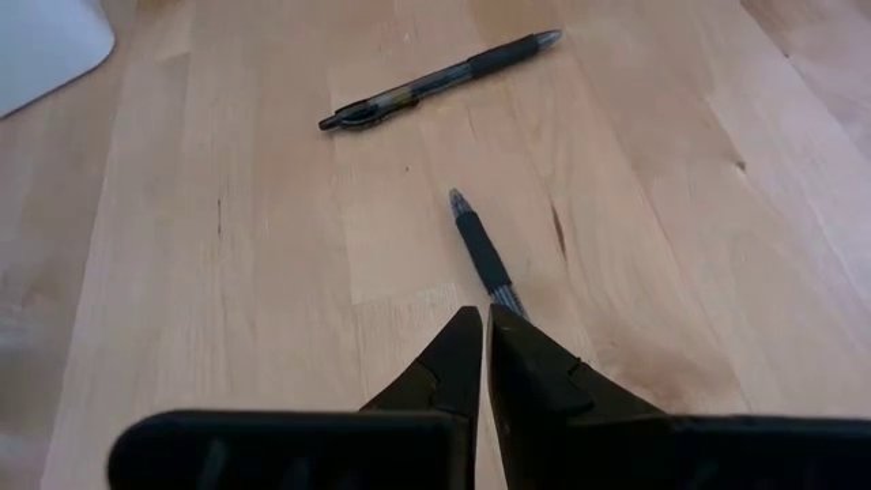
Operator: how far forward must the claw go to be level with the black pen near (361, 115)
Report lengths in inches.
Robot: 6.0 in
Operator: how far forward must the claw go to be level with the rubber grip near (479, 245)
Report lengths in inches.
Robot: 3.4 in
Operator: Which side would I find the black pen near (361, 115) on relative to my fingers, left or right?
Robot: Left
